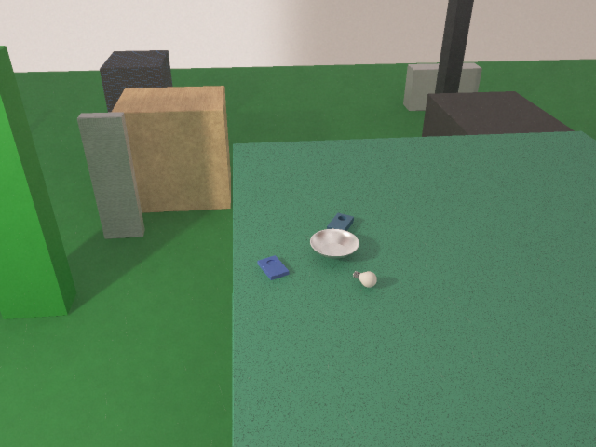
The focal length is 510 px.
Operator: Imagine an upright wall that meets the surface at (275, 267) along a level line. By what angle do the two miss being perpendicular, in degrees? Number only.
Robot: 4
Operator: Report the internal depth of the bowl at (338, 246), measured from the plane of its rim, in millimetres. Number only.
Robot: 23
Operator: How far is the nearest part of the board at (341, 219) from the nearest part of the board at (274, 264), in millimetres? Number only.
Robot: 161
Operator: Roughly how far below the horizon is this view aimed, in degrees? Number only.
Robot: 32
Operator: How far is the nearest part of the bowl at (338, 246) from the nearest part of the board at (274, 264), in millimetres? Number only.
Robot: 74
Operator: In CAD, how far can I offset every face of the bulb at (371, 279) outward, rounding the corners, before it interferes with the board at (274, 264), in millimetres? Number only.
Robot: 133
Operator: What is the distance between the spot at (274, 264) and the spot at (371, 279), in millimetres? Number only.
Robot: 210
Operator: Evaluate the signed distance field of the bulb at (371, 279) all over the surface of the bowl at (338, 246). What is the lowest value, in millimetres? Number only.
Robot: 50
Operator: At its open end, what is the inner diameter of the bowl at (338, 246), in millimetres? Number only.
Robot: 103
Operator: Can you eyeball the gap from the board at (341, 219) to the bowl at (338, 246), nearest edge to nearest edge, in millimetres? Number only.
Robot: 21
